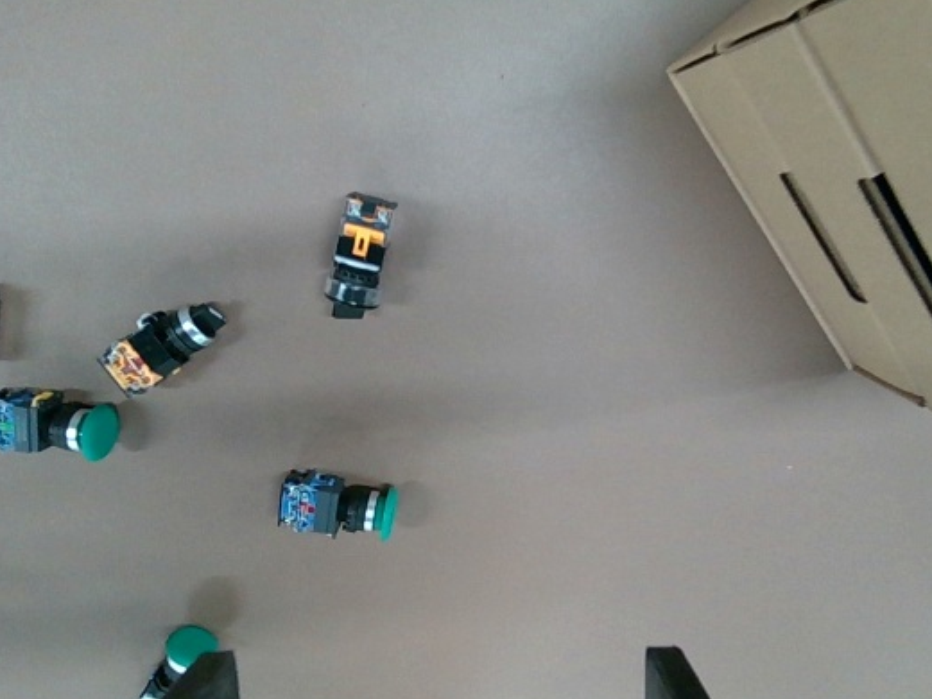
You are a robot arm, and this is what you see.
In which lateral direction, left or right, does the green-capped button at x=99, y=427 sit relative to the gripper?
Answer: Left
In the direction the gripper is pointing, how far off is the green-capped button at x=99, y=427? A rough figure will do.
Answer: 30 centimeters
